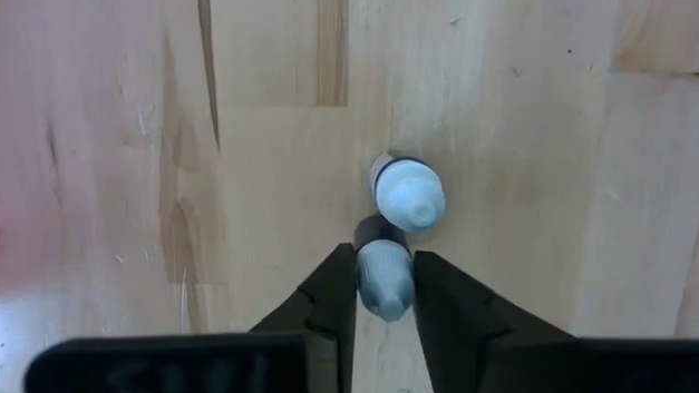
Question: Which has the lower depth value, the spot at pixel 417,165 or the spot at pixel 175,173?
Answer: the spot at pixel 417,165

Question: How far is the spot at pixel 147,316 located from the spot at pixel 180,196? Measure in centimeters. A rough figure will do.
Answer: 5 centimetres

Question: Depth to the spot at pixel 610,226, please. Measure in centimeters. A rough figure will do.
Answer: 13 centimetres

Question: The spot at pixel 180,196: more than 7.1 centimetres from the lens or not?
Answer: yes

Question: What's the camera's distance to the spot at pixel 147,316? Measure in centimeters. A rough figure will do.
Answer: 14 centimetres

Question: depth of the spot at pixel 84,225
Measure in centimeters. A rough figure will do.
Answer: 13 centimetres

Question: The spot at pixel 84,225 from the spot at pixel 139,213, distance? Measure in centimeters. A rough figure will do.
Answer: 2 centimetres

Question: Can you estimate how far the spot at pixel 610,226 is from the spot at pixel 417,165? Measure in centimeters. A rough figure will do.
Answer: 9 centimetres

